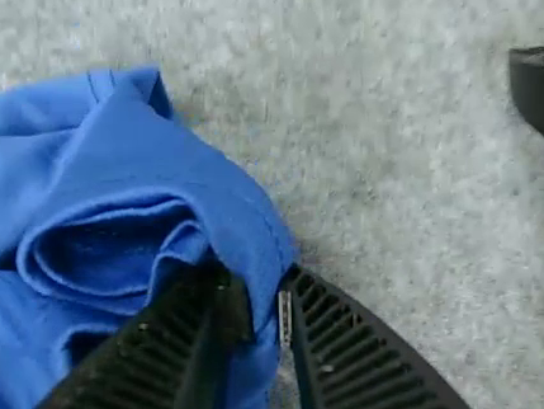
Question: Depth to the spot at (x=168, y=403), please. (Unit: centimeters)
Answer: 9.0 centimeters

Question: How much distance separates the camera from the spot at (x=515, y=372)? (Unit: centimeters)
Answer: 21.8 centimeters

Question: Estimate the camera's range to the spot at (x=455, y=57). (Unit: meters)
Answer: 0.243 meters

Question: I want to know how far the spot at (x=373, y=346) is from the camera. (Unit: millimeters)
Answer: 101 millimeters

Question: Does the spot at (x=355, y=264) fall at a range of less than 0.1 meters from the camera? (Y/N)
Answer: N

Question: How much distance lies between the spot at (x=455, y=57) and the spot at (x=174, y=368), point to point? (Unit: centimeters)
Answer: 19.5 centimeters

